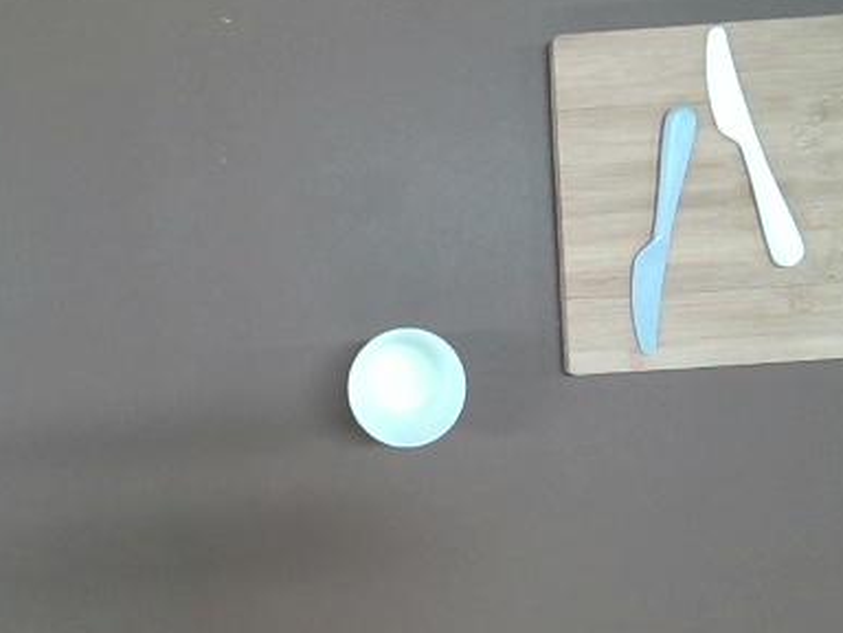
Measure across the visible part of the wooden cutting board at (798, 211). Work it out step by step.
Actual span: about 23.9 cm
Edge pixels: (787, 21), (808, 359)
Span in pixels = sqrt((808 - 787)^2 + (359 - 21)^2) = 339 px
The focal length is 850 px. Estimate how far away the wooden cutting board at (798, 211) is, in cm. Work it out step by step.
Depth = focal length * actual span / span in pixels = 850 * 23.9 / 339 = 59.9 cm
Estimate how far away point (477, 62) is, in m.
0.61
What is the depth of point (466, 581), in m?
0.64
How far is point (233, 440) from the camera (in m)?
0.64
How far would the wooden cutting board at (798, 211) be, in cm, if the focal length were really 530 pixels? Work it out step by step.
Depth = focal length * actual span / span in pixels = 530 * 23.9 / 339 = 37.4 cm
